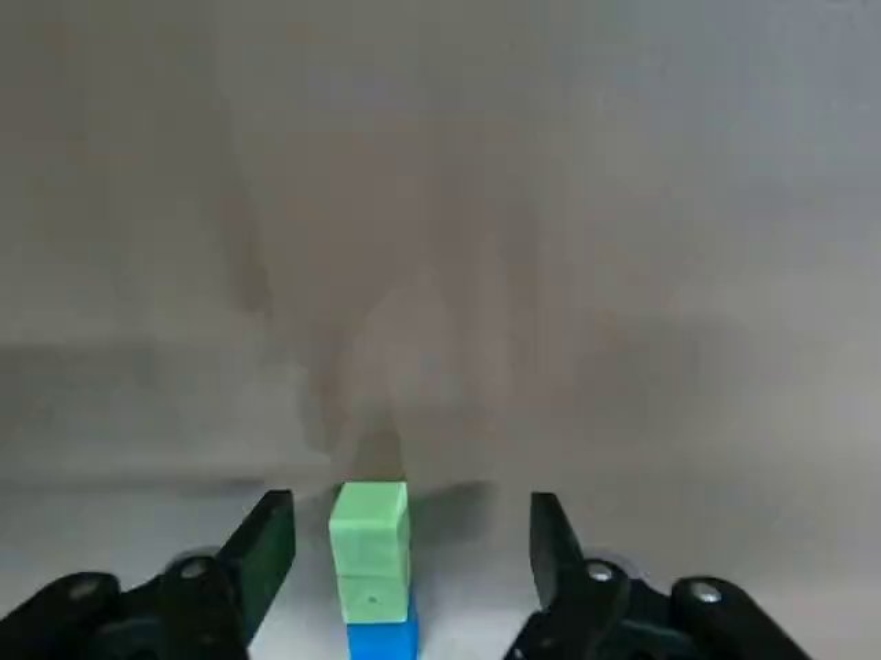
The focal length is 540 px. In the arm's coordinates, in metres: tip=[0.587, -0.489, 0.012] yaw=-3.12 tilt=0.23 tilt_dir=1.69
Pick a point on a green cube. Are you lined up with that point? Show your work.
Green cube: at (369, 527)
Going straight down, the gripper lands at: (414, 506)
Offset right in the image ≈ -0.012 m
Offset up in the image ≈ 0.004 m
Image right, in the arm's axes = (cos(yaw), sin(yaw)) = (cos(-3.12), sin(-3.12)) = (-1.000, -0.022)
Image up, in the arm's axes = (-sin(yaw), cos(yaw)) = (0.022, -1.000)
Move = offset right × image right + offset up × image up = -0.012 × (-1.000, -0.022) + 0.004 × (0.022, -1.000) = (0.012, -0.004) m
Target = tip + move = (0.587, -0.489) + (0.012, -0.004) = (0.599, -0.493) m
Distance to move = √(0.012² + (-0.004)²) = 0.013 m
Lined up (within 0.02 m)? 0.013 < 0.02, so yes
